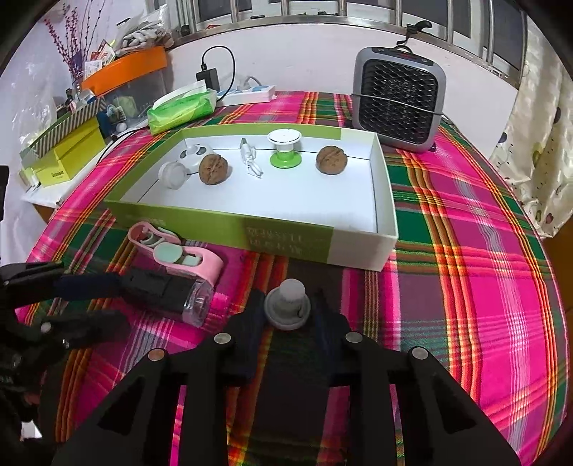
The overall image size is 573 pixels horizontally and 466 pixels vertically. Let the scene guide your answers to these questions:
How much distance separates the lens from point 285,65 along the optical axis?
0.43 meters

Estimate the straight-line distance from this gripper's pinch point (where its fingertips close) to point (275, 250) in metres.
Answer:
0.03

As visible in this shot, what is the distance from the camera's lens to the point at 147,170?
201mm

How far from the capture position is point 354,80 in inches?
8.38

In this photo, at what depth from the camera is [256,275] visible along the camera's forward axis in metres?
0.14

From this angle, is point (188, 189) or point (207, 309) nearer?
point (207, 309)

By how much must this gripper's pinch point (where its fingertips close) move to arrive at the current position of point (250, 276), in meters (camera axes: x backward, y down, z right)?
(-0.013, -0.013, -0.023)

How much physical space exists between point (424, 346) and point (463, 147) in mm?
380

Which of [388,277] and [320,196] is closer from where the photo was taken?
[388,277]

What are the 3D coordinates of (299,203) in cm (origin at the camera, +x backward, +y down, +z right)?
(-18.1, -3.1, 1.2)

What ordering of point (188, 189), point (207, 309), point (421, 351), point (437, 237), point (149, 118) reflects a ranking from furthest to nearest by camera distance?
point (149, 118), point (188, 189), point (437, 237), point (207, 309), point (421, 351)

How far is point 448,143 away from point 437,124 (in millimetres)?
143

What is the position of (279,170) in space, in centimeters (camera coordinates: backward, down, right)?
(-21.3, -7.1, -0.5)

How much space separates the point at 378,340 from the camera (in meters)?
0.11

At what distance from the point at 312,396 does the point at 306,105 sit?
0.44 m

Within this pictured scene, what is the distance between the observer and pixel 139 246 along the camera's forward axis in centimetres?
14.2

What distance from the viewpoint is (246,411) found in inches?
3.48

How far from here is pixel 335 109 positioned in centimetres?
35.4

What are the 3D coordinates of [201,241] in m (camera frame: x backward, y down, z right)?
(-0.158, 0.001, -0.063)

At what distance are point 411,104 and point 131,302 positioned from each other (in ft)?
1.09

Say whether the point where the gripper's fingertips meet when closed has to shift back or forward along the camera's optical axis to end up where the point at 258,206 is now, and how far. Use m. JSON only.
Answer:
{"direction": "forward", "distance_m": 0.053}

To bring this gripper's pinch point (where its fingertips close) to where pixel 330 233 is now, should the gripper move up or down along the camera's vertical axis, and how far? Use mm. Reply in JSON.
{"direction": "up", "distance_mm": 41}

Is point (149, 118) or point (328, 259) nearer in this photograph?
point (328, 259)

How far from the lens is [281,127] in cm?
21.7

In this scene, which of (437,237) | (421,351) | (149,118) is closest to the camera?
(421,351)

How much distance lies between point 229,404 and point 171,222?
12.8 cm
